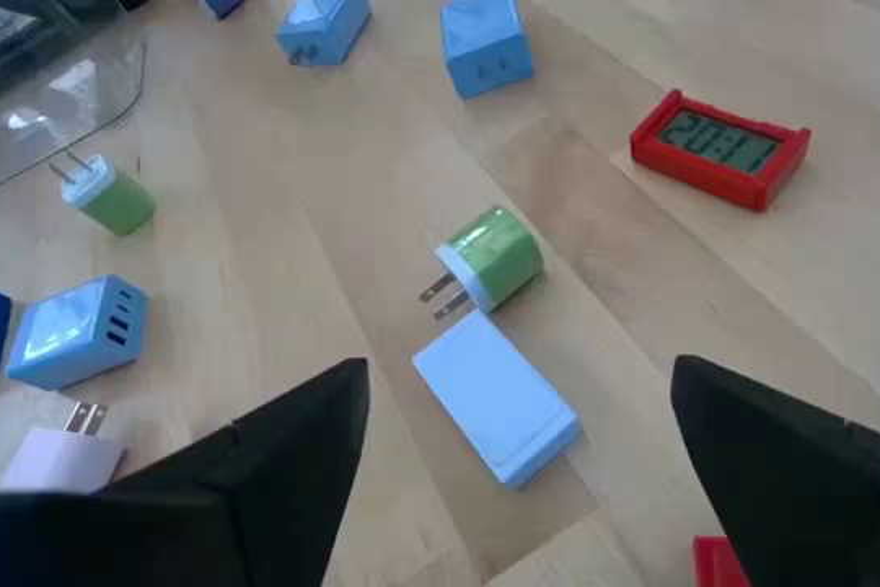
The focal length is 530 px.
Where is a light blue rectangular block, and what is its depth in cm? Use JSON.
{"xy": [517, 421], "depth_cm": 18.6}
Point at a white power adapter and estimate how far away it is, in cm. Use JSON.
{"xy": [64, 462], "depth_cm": 22.8}
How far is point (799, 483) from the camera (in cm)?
7.0
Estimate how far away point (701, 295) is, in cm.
20.4
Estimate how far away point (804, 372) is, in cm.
17.8
